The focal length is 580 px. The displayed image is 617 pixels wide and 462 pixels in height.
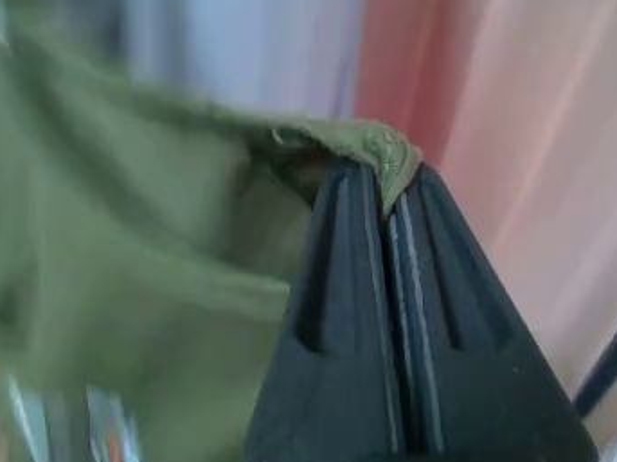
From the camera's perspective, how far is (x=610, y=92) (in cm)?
58.8

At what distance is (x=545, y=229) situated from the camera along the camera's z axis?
0.727m

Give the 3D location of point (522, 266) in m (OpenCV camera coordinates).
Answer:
(0.290, 0.049, 0.779)

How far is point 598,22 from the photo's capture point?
0.550 m

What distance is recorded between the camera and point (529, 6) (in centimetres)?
57.0

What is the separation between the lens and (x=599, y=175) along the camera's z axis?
65.1 centimetres

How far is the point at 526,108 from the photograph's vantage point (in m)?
0.640

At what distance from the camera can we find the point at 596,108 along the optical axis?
60.5cm

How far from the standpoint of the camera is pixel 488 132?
2.226ft

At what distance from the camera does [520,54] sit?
605 millimetres

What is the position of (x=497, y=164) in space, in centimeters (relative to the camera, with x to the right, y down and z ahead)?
(23.2, -8.2, 70.1)

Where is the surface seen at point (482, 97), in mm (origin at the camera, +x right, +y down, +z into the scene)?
(202, -154, 656)
